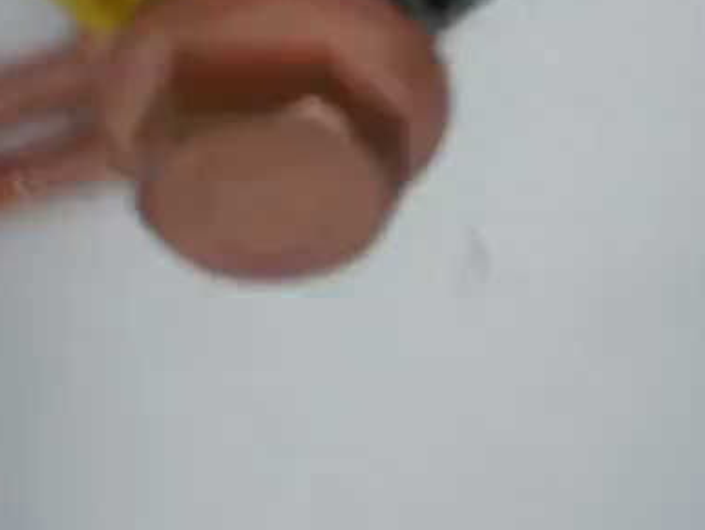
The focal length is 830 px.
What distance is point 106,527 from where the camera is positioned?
0.270 m

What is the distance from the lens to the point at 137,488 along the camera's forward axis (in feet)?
0.895

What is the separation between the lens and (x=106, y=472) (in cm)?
27.3

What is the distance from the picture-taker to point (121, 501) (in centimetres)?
27.2

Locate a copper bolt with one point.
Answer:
(276,137)
